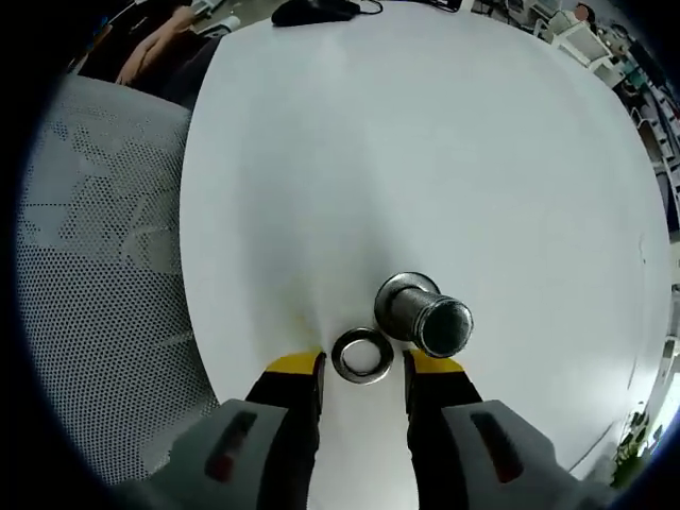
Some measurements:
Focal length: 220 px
nearest to cam (the surface at column 286, row 84|the surface at column 406, row 344) = surface at column 406, row 344
nearest to cam (the surface at column 216, row 104|the surface at column 388, row 372) = surface at column 388, row 372
camera depth of the surface at column 374, row 209 (cm) = 12.6
range to the surface at column 249, row 134 (cm) = 13.4
point-to-point distance the surface at column 309, row 156–the surface at column 374, row 209 (cm) = 5.4
distance camera to the surface at column 309, row 156 (cm) = 13.1
the surface at column 249, row 134 to the surface at column 406, row 344 dist (cm) = 17.5
